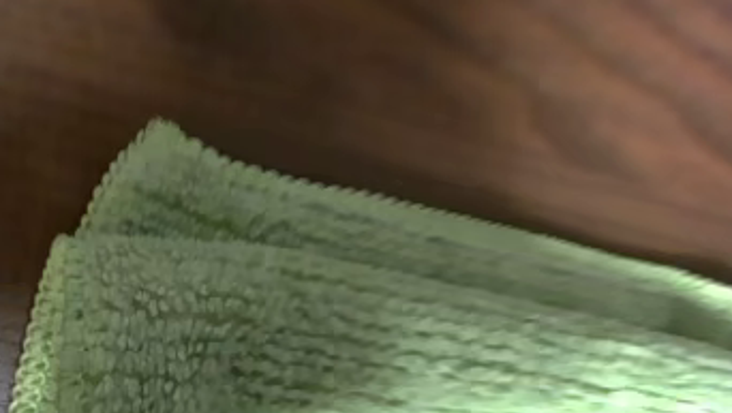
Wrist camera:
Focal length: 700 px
Input: I'm wondering how far point (456, 206) is from point (232, 157). [cm] Digits only.
Output: 5.0
Input: Tell me the distance from the viewpoint to point (232, 157). [cm] Digits only.
Output: 12.2
Input: Can you tell how far point (456, 206) is from the camera? [cm] Digits only.
Output: 14.7
Input: Am I right that point (523, 217) is closer to the camera than point (292, 202), or not? Reply YES or NO.
Output: NO
